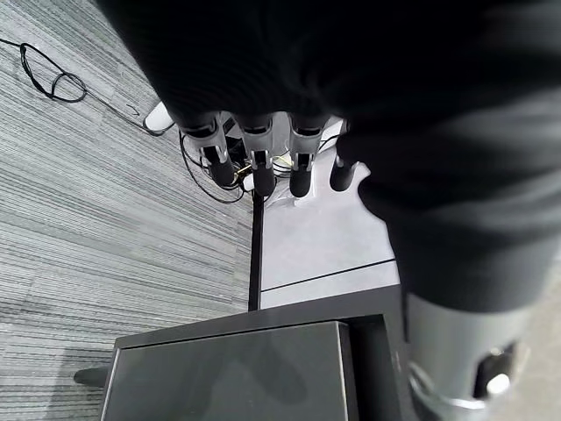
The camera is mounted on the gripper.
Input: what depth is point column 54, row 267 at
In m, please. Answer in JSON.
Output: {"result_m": 0.485}
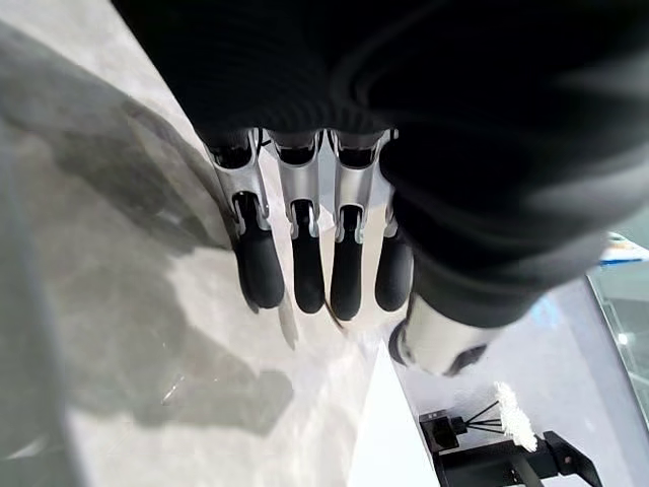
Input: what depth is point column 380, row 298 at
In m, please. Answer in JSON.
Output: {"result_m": 0.135}
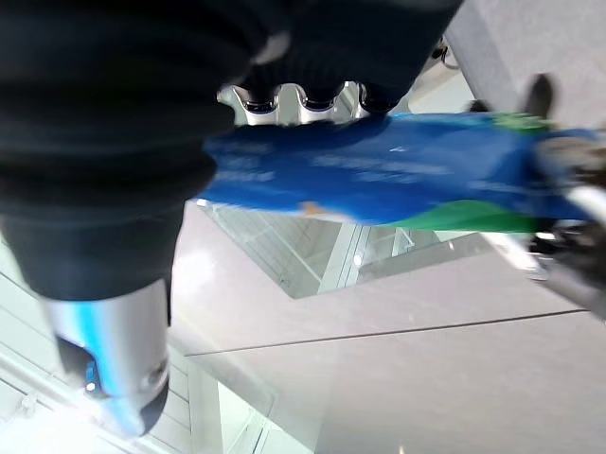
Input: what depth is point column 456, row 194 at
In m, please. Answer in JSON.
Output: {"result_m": 0.123}
